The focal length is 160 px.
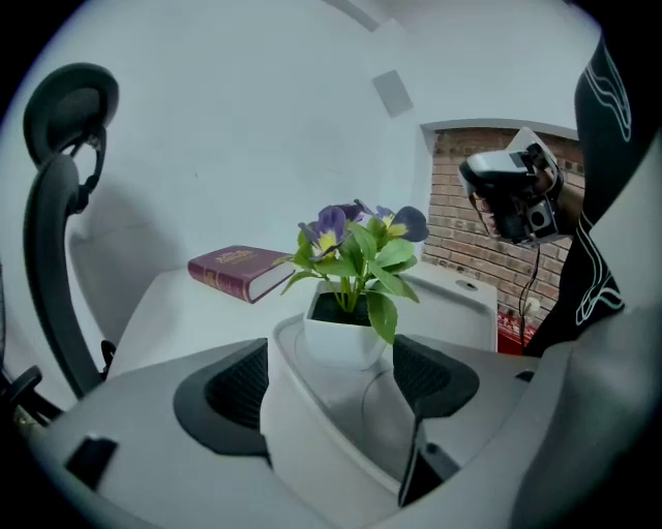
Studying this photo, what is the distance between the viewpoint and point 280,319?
0.711 feet

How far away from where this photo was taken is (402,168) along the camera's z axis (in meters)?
0.66

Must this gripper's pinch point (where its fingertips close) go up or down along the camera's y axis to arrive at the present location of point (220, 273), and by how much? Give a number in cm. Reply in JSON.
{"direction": "up", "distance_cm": 3.5}

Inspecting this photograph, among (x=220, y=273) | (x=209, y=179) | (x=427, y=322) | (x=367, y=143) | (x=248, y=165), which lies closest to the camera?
(x=427, y=322)

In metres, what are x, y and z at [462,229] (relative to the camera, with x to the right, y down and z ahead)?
(0.679, -0.173, 0.660)

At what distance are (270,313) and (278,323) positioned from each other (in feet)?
0.24

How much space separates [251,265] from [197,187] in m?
0.28

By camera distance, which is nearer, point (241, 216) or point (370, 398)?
point (370, 398)

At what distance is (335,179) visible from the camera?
562 millimetres

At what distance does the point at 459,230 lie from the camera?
673 millimetres

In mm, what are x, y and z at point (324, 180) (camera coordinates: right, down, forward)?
(-27, -307, 535)

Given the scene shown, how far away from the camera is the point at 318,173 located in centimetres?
51.3

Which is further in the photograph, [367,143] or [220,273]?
[367,143]

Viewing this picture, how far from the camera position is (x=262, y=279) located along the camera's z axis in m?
0.26

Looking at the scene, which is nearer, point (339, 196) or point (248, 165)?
point (248, 165)

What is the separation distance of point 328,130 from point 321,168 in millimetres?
158

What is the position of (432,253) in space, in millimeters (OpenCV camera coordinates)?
(589, -56, 816)

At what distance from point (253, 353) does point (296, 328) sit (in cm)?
11.3

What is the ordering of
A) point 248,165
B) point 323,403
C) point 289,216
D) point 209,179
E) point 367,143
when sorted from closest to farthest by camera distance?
1. point 323,403
2. point 209,179
3. point 248,165
4. point 289,216
5. point 367,143

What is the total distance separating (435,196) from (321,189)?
2.150 ft

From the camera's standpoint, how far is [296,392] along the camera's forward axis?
0.347ft

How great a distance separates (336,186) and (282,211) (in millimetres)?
240

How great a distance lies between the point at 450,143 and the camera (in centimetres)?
58.6

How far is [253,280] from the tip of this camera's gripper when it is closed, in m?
0.19

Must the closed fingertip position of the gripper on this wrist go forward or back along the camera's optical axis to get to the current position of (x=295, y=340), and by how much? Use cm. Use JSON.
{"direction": "forward", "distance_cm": 4.4}

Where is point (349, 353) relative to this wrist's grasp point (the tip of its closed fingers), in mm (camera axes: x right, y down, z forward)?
(6, 22, 9)

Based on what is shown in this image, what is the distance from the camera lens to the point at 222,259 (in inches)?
12.01
